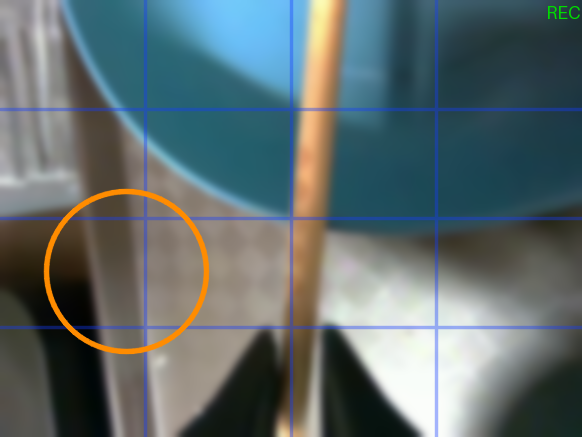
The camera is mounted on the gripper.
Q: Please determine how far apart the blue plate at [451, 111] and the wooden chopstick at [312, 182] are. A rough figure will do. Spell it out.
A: fifty-seven millimetres
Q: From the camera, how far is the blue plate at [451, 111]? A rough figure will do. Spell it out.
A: one hundred fourteen millimetres
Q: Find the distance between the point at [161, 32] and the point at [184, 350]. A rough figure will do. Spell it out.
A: one hundred thirty-four millimetres
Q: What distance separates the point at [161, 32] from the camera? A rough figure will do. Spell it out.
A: one hundred thirty-two millimetres
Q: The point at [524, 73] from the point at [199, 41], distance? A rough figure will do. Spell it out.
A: one hundred two millimetres
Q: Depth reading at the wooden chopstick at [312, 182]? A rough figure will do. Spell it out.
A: eighty-three millimetres
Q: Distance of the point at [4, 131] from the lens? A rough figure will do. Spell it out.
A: one hundred forty-nine millimetres
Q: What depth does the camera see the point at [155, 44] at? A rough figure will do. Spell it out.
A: one hundred thirty millimetres
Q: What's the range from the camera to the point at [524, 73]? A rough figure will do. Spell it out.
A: one hundred four millimetres
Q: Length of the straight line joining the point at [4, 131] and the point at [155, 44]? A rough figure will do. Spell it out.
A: seventy-three millimetres
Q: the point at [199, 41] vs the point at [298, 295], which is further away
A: the point at [199, 41]
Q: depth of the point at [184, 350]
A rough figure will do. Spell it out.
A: one hundred eighty-three millimetres
